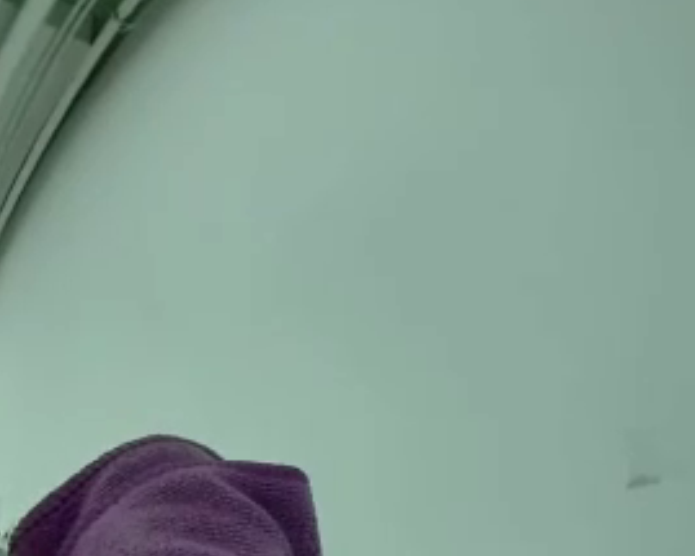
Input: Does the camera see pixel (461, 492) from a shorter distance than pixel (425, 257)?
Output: Yes
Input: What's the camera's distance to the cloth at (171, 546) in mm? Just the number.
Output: 70
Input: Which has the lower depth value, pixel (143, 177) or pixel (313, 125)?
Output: pixel (313, 125)
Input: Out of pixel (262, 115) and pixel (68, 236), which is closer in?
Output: pixel (262, 115)
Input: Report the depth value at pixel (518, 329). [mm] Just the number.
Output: 361
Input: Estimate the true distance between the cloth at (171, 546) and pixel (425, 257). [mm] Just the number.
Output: 395
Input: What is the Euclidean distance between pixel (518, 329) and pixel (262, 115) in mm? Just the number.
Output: 538
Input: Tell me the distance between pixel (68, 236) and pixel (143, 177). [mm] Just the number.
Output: 447
